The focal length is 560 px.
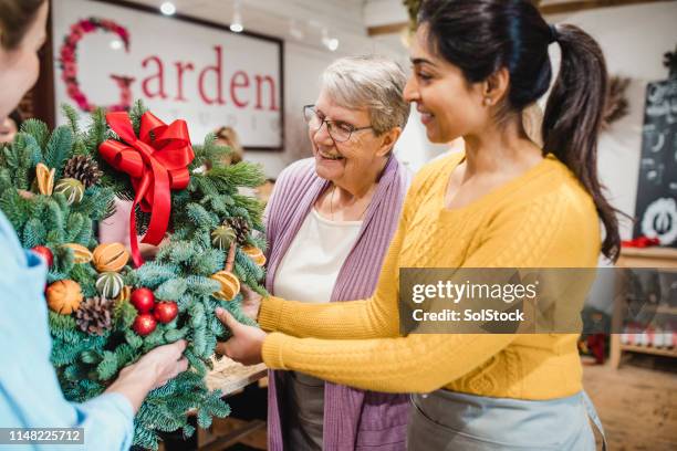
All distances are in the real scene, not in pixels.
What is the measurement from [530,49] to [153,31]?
385cm

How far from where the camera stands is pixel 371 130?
55.7 inches

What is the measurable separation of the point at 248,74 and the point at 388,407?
416 cm

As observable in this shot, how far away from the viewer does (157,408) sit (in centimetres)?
98

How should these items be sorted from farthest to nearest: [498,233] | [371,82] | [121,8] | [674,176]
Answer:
[674,176] > [121,8] > [371,82] > [498,233]

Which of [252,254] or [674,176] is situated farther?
[674,176]

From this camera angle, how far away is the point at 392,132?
145 centimetres

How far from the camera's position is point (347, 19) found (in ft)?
17.9

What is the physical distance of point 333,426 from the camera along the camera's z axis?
1.34 m

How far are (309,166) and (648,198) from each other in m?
4.13

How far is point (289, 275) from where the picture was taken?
4.76ft

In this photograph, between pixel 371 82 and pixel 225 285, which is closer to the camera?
pixel 225 285

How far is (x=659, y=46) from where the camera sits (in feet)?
15.3

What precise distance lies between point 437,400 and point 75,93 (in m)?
3.46

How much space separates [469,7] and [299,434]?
3.70ft

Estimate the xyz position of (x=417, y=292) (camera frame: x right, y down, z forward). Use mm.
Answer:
(146, 124, 1038)

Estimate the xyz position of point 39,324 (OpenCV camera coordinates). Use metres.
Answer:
(-0.35, 0.12, 0.66)

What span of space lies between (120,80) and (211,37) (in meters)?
1.00

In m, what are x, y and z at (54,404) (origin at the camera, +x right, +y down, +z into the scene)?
(-0.34, 0.21, 0.68)

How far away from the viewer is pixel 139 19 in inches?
160

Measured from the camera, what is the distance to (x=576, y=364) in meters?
1.01

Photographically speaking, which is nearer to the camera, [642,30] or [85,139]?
[85,139]

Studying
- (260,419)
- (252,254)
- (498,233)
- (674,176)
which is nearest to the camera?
(498,233)
